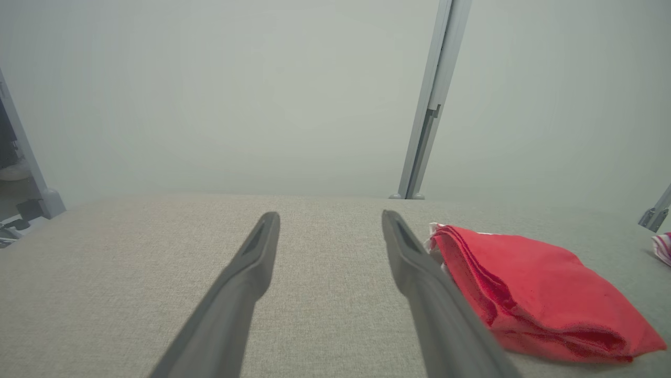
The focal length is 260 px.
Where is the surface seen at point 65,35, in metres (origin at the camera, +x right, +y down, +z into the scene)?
(-0.532, -0.294, 0.474)

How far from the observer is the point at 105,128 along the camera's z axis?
0.574 meters

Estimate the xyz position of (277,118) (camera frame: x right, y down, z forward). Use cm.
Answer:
(-13.8, -15.5, 62.1)

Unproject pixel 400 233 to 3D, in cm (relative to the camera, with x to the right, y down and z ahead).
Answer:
(2.2, 1.7, 8.9)

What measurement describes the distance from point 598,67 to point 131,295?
1031 mm

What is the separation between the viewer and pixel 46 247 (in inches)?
11.19

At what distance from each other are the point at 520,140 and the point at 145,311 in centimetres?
87.2

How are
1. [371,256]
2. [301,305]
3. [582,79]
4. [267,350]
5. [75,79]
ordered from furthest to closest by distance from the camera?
[582,79] → [75,79] → [371,256] → [301,305] → [267,350]

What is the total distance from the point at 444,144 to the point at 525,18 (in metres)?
0.337

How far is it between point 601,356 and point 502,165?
2.158 ft

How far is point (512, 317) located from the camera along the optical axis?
193mm

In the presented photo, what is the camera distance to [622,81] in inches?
25.46

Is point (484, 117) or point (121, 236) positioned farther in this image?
point (484, 117)

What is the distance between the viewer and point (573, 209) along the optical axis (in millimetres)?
503

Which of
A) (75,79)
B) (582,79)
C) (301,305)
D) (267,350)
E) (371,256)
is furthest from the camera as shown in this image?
(582,79)

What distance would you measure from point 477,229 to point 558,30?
1.923ft

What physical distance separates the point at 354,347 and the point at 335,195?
0.544 m

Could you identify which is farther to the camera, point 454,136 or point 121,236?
point 454,136

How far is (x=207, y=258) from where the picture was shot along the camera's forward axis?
0.915 ft

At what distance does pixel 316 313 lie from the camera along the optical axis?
0.226 metres

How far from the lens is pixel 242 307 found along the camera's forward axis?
0.068 metres

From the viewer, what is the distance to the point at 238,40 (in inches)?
21.03
